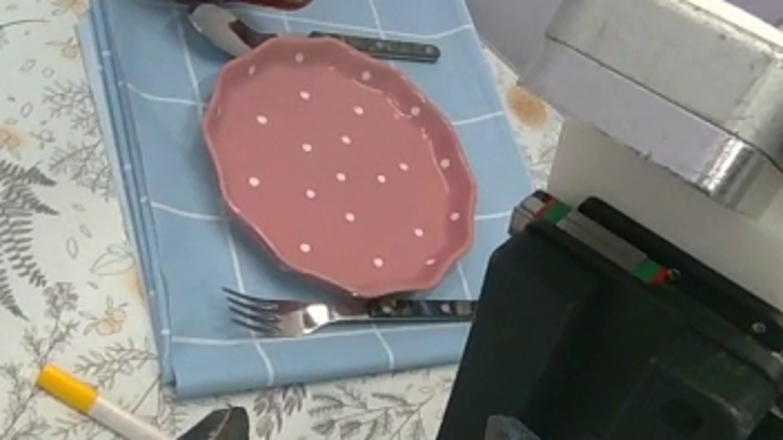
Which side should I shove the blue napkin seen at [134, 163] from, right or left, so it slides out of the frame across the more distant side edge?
left
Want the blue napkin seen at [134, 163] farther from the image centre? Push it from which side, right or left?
right
